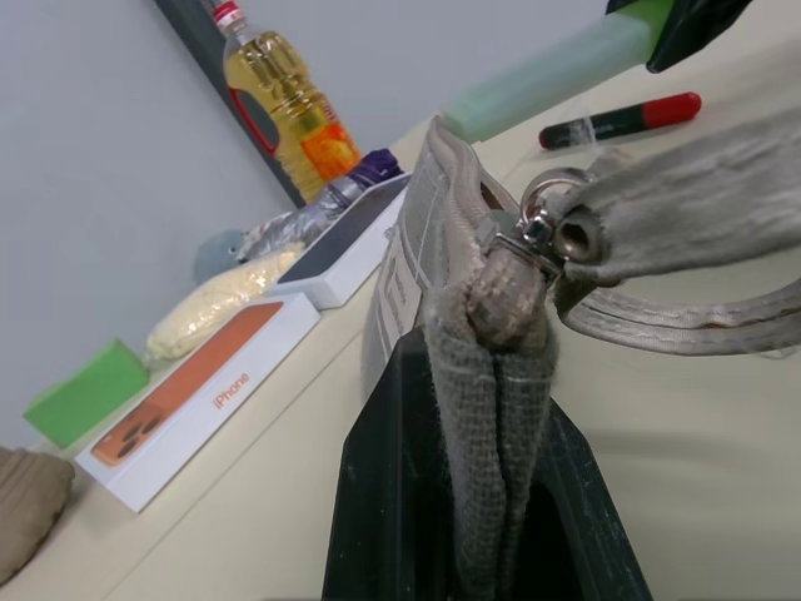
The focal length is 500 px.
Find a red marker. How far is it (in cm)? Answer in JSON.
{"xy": [618, 120], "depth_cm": 33.7}
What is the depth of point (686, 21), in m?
0.172
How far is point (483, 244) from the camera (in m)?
0.065
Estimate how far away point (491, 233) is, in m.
0.066
